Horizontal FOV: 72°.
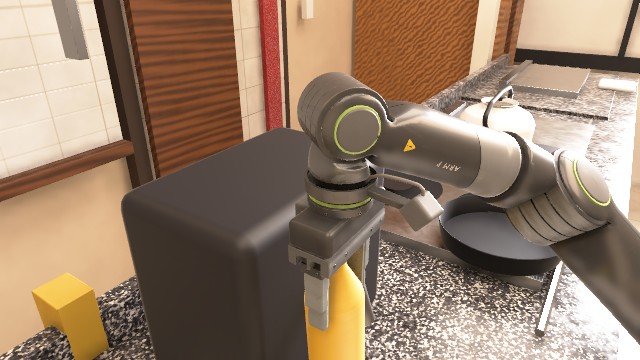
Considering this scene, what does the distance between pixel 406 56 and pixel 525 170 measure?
9.255 feet

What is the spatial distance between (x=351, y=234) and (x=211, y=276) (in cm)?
19.9

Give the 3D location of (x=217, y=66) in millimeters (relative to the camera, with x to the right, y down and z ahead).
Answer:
(-488, -540, 2084)

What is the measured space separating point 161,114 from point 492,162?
1.708 m

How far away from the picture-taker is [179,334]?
621 mm

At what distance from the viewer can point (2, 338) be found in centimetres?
169.9

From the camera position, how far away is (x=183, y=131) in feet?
6.584

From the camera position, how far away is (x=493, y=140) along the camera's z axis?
0.432m

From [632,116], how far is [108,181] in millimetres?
2336

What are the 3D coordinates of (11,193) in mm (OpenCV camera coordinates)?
(-992, 43, 1409)

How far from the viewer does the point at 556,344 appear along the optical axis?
0.769m

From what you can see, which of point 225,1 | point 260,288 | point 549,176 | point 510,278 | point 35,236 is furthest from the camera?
point 225,1

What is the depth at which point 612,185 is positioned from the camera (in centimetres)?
133.2

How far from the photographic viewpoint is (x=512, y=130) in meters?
1.211

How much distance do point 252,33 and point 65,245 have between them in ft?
4.383

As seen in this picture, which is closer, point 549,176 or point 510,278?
point 549,176

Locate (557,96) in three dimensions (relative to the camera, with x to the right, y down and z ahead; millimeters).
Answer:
(1189, -418, 2194)

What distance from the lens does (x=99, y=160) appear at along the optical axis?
64.33 inches

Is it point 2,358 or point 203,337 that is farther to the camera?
point 2,358

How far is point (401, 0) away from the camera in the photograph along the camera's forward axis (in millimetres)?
2977

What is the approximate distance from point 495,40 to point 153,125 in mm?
2128

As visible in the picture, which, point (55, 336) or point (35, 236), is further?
point (35, 236)

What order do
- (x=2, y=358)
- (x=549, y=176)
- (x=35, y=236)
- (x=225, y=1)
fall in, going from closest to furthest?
(x=549, y=176)
(x=2, y=358)
(x=35, y=236)
(x=225, y=1)
